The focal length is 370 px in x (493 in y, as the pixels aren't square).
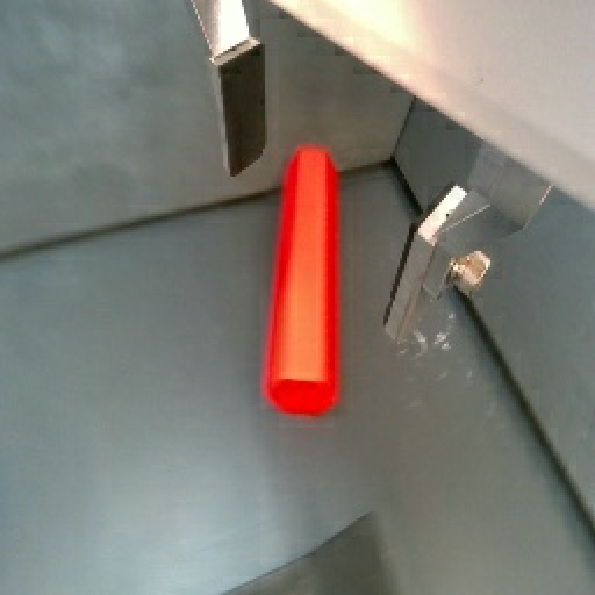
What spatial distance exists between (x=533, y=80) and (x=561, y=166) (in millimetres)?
12

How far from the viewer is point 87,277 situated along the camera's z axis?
26.8cm

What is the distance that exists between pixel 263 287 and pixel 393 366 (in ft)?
0.328

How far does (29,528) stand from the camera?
19.2 centimetres

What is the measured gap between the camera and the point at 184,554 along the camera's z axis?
188 millimetres

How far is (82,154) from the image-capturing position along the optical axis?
10.60 inches

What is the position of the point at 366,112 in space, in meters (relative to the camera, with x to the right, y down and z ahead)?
(0.064, -0.120, 0.309)

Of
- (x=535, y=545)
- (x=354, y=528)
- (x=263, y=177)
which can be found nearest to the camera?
(x=354, y=528)

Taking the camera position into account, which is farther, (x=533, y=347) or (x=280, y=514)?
(x=533, y=347)

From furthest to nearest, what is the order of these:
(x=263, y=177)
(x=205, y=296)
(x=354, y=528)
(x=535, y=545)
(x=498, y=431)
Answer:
(x=263, y=177) → (x=205, y=296) → (x=498, y=431) → (x=535, y=545) → (x=354, y=528)

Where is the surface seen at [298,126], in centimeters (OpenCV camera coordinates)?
(0.7, -10.7, 29.9)

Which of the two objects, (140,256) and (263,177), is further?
(263,177)

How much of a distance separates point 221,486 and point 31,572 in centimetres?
9.9

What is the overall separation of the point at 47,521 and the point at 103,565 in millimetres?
38

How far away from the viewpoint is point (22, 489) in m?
0.201

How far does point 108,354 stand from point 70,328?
3.3 centimetres

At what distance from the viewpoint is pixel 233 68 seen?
13.8cm

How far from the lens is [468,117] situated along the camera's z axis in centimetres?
6.9

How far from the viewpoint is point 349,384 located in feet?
0.767

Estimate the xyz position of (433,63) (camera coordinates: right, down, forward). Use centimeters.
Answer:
(2.8, -3.5, 7.1)

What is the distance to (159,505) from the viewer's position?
199mm

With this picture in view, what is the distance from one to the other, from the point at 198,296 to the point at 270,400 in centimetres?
8.1

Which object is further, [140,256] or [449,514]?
[140,256]
